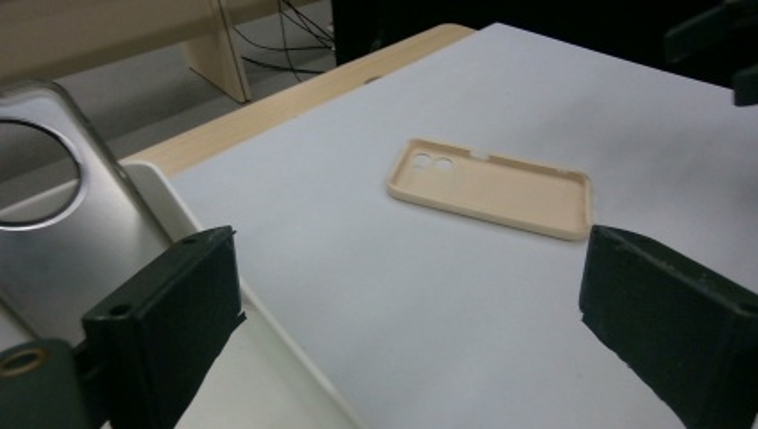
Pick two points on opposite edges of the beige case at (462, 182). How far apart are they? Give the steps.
Real size ≈ 17.1 cm
Edge pixels: (394, 168), (590, 209)
Apparent size = √((590 - 394)² + (209 - 168)²) = 200 px
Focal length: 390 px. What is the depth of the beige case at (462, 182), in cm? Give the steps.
Depth = focal length · real size / apparent size = 390 · 17.1 / 200 = 33.3 cm
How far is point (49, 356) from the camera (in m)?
0.058
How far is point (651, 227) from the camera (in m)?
0.314
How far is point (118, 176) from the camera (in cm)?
21.4
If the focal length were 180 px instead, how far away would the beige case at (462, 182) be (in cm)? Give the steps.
Depth = focal length · real size / apparent size = 180 · 17.1 / 200 = 15.4 cm
